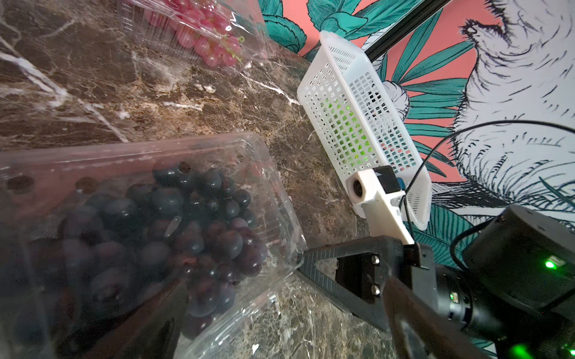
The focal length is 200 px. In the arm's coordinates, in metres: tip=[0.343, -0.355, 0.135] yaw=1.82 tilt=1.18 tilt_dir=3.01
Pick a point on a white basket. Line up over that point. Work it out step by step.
White basket: pixel (342, 95)
Spot straight below the gripper: (189, 297)
Offset right in the picture ≈ 0.137 m
Offset up in the picture ≈ 0.259 m
Picture right, in the arm's axes = (cos(yaw), sin(yaw)) = (cos(1.82), sin(1.82)) = (-0.247, 0.969)
Picture up, in the arm's axes = (-sin(yaw), cos(yaw)) = (-0.969, -0.247)
Move = offset right * picture right + offset up * picture up = 0.137 * (-0.247, 0.969) + 0.259 * (-0.969, -0.247) = (-0.285, 0.069) m
New position = tip + move = (0.343, -0.355) + (-0.285, 0.069) = (0.058, -0.286) m
Length of the move = sqrt((-0.285)^2 + 0.069^2) = 0.293 m
Lined up before moving (within 0.02 m)? 0.293 >= 0.02, so no
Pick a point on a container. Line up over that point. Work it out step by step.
Container: pixel (212, 33)
Spot straight below the gripper: (189, 297)
Offset right in the picture ≈ -0.055 m, ignoring height (the point only appears right of the landing spot because of the viewpoint)
Offset up in the picture ≈ 0.236 m
Picture right, in the arm's axes = (cos(yaw), sin(yaw)) = (cos(1.82), sin(1.82)) = (-0.247, 0.969)
Picture up, in the arm's axes = (-sin(yaw), cos(yaw)) = (-0.969, -0.247)
Move = offset right * picture right + offset up * picture up = -0.055 * (-0.247, 0.969) + 0.236 * (-0.969, -0.247) = (-0.215, -0.112) m
New position = tip + move = (0.343, -0.355) + (-0.215, -0.112) = (0.128, -0.467) m
Length of the move = sqrt((-0.215)^2 + (-0.112)^2) = 0.242 m
Lined up before moving (within 0.02 m)? 0.242 >= 0.02, so no
